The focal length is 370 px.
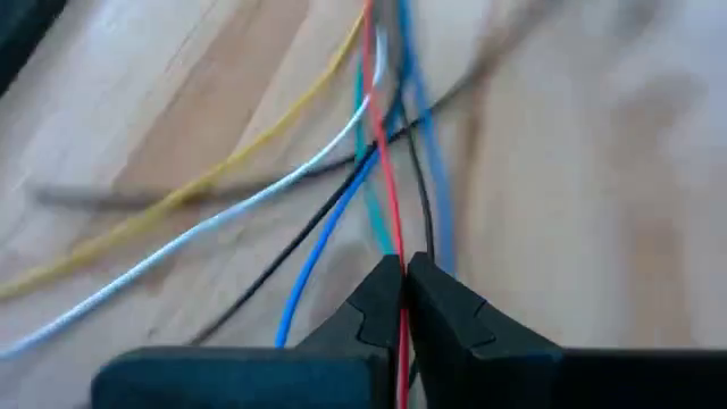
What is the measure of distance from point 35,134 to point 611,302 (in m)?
0.221

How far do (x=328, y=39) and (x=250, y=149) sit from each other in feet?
0.234

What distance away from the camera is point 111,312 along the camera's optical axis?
0.357 feet

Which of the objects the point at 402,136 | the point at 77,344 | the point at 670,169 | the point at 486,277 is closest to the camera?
the point at 77,344

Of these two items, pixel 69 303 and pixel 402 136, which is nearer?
pixel 69 303

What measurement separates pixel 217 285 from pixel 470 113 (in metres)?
0.130

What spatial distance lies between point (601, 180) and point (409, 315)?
0.420ft

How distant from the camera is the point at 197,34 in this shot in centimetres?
16.0

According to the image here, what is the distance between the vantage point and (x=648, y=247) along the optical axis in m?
0.157

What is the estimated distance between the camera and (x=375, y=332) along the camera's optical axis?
0.062 m

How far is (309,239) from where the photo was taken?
0.130m

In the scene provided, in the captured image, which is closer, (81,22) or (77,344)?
(77,344)

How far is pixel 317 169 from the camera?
14.2cm

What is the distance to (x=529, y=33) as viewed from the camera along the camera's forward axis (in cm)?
20.5

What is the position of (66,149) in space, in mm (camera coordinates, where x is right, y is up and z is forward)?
(-105, 20, 128)

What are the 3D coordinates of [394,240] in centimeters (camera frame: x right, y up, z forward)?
(1.0, -1.2, 13.6)

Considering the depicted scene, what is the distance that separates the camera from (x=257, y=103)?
0.151 m
